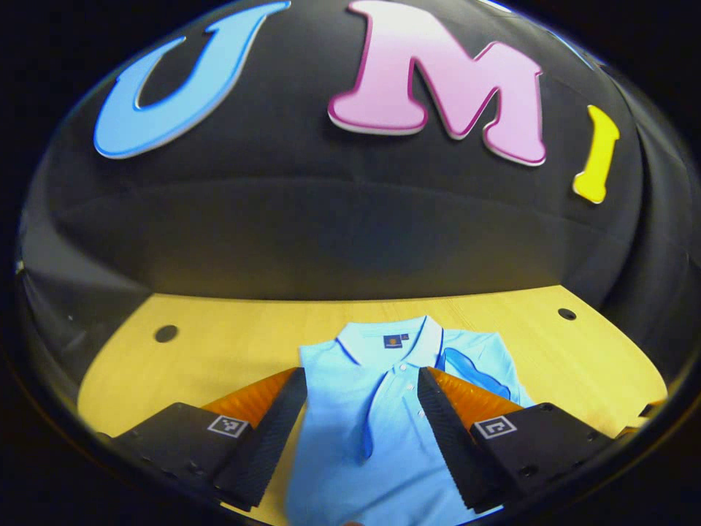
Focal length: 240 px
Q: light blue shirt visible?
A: Yes.
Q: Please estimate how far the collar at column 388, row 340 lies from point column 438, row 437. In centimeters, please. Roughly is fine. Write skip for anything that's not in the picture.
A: ~27 centimetres
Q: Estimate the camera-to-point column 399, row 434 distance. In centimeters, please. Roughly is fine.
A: Close to 18 centimetres.
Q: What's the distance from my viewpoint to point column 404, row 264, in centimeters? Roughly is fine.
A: It's roughly 38 centimetres from the lens.
